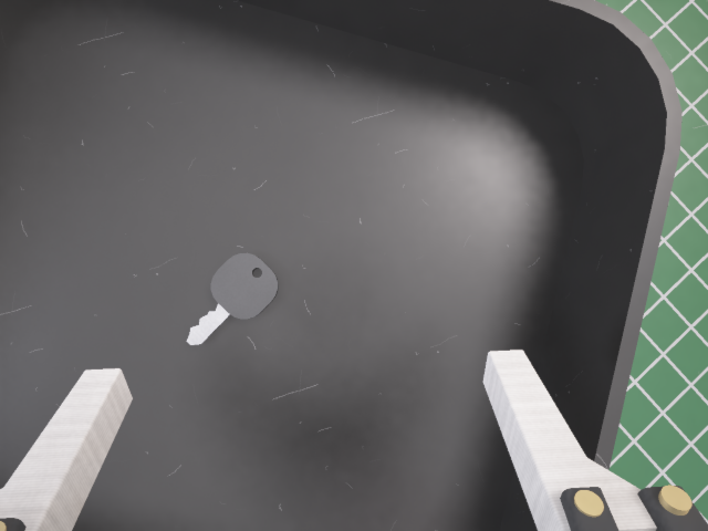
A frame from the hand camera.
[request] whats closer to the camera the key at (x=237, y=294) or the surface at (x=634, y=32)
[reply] the surface at (x=634, y=32)
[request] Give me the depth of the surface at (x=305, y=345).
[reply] 18.6 cm
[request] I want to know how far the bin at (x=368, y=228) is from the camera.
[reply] 19.1 cm
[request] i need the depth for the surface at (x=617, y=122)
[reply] 17.1 cm
